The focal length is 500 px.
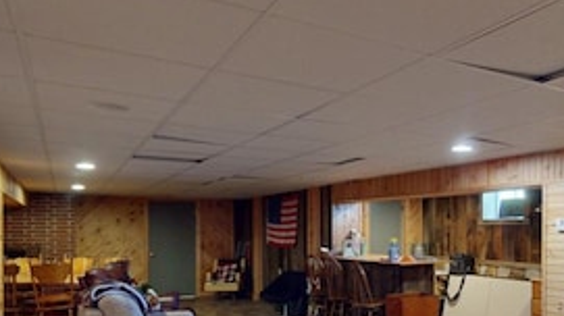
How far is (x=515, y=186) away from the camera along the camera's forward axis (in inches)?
178

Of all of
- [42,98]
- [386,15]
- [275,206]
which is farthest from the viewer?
[275,206]

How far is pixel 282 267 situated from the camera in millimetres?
10196

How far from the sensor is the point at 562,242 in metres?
4.01

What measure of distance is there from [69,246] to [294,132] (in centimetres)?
844

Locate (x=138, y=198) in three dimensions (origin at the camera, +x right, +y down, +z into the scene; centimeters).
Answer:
(-282, 96, 1149)

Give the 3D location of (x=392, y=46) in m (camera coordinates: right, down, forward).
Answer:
(0.46, -0.43, 2.00)

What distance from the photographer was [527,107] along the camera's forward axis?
2.77 metres

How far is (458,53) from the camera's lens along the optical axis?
78.8 inches

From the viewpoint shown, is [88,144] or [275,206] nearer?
[88,144]

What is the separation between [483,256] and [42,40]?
7.29 m

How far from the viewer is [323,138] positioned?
4.02 m

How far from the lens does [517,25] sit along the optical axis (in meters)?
1.70

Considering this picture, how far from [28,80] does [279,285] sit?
20.7 feet

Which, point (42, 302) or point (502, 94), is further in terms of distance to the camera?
point (42, 302)

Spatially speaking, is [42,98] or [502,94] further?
[42,98]

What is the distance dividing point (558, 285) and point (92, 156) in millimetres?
4697

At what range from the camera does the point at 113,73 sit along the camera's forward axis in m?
2.64

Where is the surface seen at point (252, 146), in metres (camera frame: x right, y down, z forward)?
(-0.19, -0.07, 4.53)

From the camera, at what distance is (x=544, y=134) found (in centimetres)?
350

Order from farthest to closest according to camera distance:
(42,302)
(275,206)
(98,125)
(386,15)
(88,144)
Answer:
1. (275,206)
2. (42,302)
3. (88,144)
4. (98,125)
5. (386,15)

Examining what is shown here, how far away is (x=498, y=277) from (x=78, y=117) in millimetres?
5999

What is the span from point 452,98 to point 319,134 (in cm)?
135
